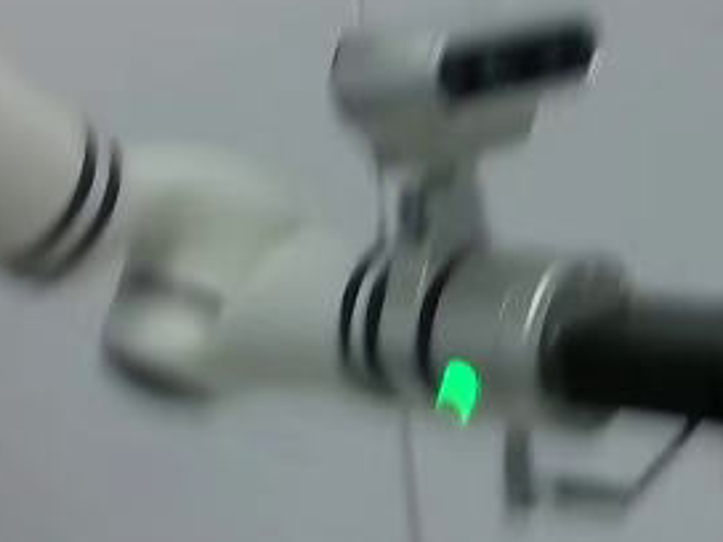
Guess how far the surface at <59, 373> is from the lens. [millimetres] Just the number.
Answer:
853
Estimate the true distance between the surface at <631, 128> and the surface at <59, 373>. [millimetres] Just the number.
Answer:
331
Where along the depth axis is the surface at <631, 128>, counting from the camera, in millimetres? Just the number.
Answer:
868
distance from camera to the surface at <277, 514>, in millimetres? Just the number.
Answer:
870
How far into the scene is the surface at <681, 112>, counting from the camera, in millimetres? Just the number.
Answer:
870
